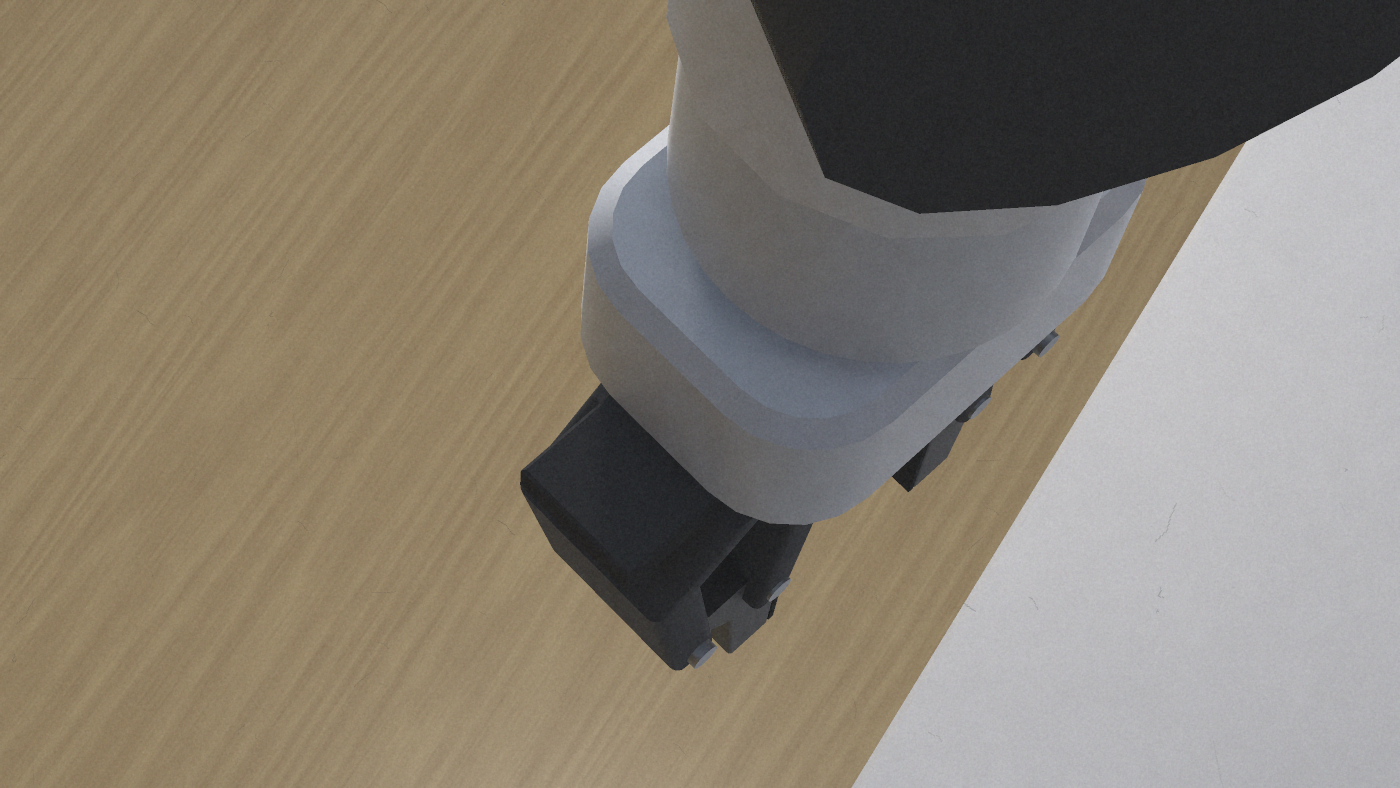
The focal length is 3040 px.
the point at (1129, 556) depth value:
76.2 centimeters
the point at (156, 58) depth from viewpoint:
154.5 centimeters
depth difference (the point at (1016, 375) farther than the point at (682, 455)):
109.5 centimeters
the point at (682, 455) to the point at (1009, 31) dist:
13.9 centimeters
sensor-to-point at (1139, 41) distance:
26.6 centimeters
straight-line distance the point at (24, 34) to the point at (1139, 41):
134.7 centimeters
depth reading for the point at (1009, 31):
25.6 centimeters
